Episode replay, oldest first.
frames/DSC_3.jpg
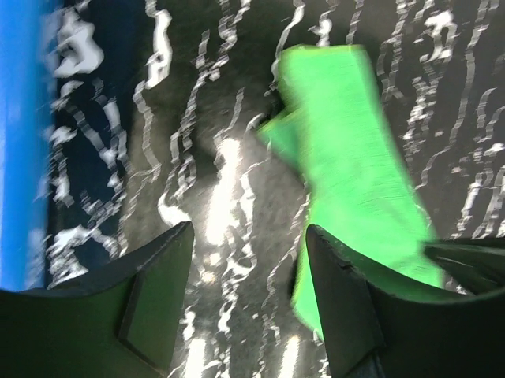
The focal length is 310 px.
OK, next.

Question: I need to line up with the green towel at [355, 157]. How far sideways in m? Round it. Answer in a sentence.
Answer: Lining my fingers up with the green towel at [355, 157] takes a sideways move of 0.09 m to the right.

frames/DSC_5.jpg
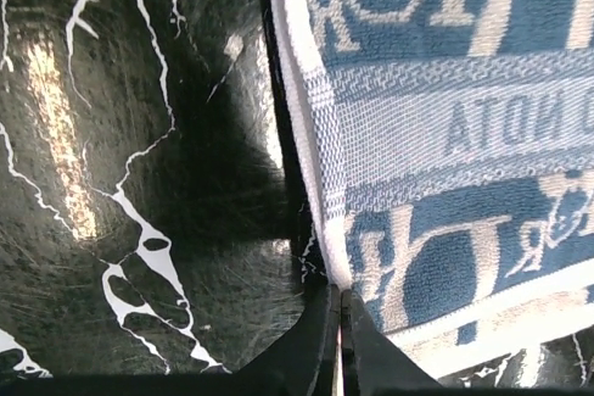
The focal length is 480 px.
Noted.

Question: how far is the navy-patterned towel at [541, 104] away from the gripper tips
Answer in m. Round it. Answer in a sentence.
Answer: Measured at the fingertips, my distance to the navy-patterned towel at [541, 104] is 0.09 m.

